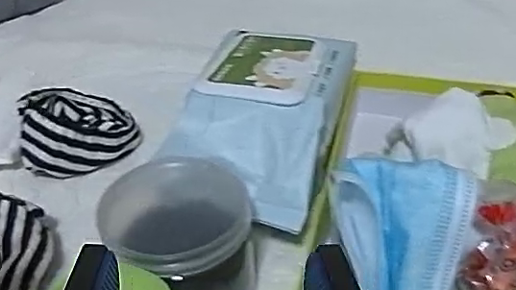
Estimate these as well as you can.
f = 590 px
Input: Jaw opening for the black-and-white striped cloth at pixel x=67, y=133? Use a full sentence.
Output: Side to side, the width of the black-and-white striped cloth at pixel x=67, y=133 is about 7.9 cm.
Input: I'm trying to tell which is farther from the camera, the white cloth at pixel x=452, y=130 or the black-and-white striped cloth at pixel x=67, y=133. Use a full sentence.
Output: Comparing the white cloth at pixel x=452, y=130 with the black-and-white striped cloth at pixel x=67, y=133, the object at greater depth is the black-and-white striped cloth.
